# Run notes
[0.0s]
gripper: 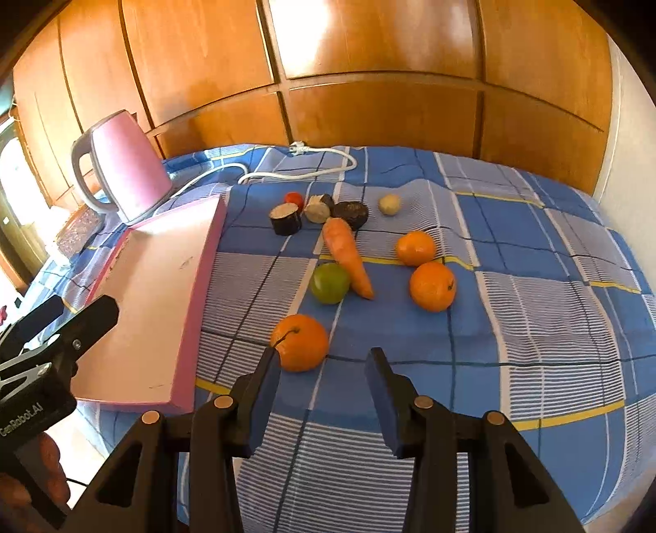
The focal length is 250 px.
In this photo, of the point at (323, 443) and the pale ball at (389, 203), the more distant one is the pale ball at (389, 203).
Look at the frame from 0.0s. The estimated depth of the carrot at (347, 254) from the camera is 0.219 metres.
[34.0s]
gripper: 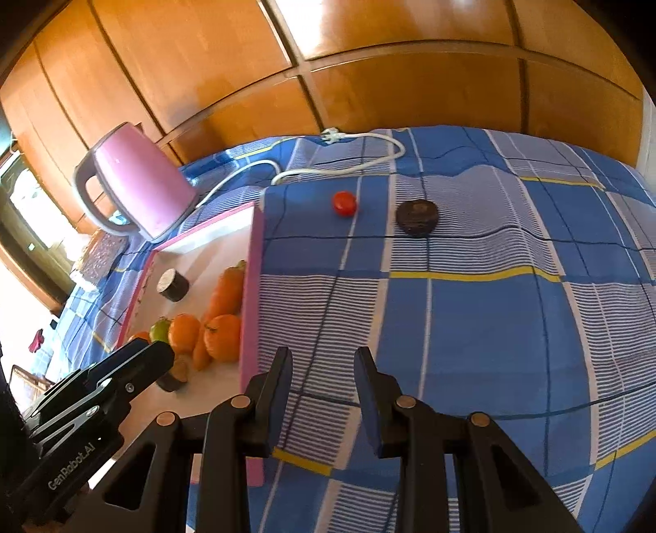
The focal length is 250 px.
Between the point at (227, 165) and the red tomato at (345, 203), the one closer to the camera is the red tomato at (345, 203).
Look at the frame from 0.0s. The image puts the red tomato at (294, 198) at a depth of 0.308 metres.
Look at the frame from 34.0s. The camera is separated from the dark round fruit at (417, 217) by 0.209 metres.
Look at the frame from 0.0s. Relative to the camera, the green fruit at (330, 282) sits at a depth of 0.198 metres.
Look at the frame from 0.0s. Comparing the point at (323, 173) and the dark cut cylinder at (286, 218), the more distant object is the point at (323, 173).
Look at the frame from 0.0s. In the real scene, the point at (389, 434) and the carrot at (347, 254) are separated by 0.166 metres, point to point.
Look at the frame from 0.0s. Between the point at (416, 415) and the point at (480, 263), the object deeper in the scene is the point at (480, 263).
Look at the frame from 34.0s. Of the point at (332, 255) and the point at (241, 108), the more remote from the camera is the point at (241, 108).
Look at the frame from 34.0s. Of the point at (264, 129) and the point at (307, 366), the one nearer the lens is the point at (307, 366).
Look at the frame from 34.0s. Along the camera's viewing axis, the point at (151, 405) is 0.188 metres out.
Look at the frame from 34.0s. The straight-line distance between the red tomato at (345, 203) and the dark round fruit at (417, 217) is 0.080 metres.
